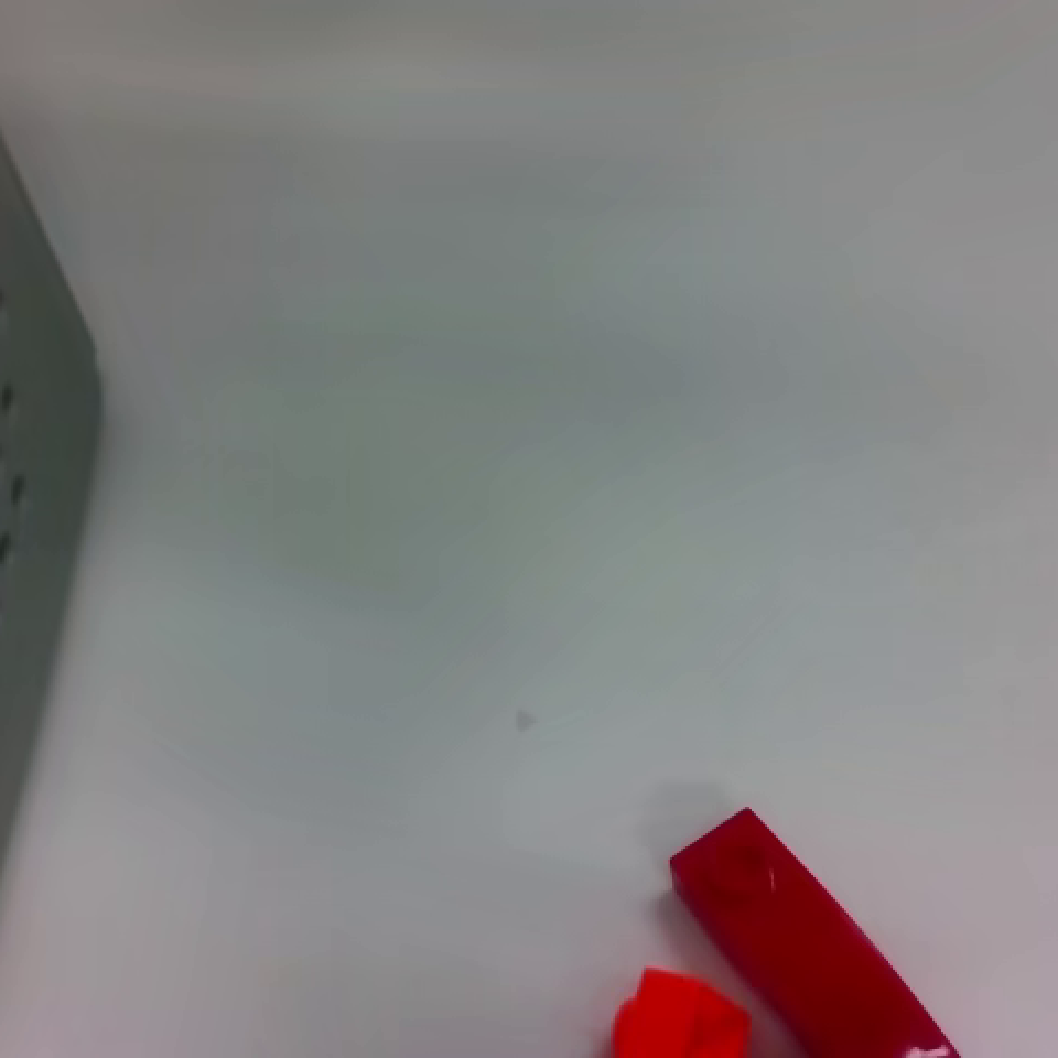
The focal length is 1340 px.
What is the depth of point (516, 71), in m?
0.289
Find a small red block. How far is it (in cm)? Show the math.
Location: (684, 1021)
Edge pixels: (618, 1012), (746, 1012)
Apparent size = 746 − 618 = 128 px
Real size ≈ 1.8 cm
Depth = focal length × real size / apparent size = 1340 × 1.8 / 128 = 18.8 cm
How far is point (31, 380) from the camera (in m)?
0.212
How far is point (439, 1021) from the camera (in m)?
0.203
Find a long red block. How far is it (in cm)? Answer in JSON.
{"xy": [807, 937], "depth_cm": 19.1}
